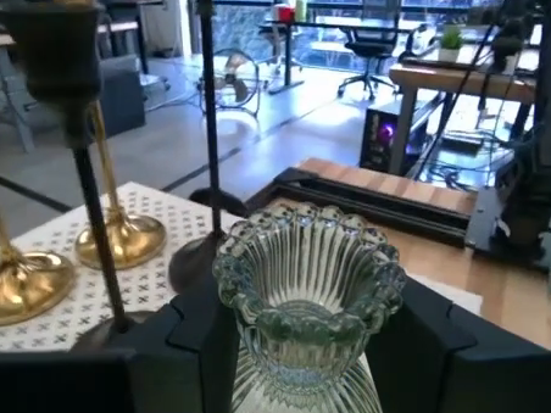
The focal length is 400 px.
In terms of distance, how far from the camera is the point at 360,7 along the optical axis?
433.1 cm

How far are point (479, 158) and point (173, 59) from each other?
4.324 metres

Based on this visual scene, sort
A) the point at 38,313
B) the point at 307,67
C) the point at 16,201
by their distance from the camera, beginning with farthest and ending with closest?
1. the point at 307,67
2. the point at 16,201
3. the point at 38,313

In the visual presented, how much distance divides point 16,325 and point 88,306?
4.1 centimetres

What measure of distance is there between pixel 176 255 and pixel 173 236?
3.9cm

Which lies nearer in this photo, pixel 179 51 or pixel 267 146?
pixel 267 146

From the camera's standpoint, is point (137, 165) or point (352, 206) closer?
point (352, 206)

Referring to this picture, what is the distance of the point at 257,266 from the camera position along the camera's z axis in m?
0.097

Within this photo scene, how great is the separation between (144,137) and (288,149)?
4.290 feet

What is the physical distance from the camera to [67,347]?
0.222 meters

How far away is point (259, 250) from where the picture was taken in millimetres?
96

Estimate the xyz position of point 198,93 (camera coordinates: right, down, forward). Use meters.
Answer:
(-0.901, -1.314, 4.542)

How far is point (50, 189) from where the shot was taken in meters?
2.438

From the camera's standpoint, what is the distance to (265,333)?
8.0cm

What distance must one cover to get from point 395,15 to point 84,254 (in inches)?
181.68

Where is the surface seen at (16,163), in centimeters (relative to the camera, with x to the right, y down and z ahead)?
(-186.5, -30.7, 276.0)

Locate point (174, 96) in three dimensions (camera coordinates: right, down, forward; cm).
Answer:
(-113.6, -123.6, 440.4)

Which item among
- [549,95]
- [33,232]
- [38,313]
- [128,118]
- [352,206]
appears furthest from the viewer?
[128,118]

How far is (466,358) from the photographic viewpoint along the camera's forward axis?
5.7 cm

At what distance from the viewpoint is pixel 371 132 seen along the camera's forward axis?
2552mm

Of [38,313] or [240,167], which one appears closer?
[38,313]

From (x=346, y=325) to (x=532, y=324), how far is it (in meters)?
0.460

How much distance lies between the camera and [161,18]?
5.090 metres
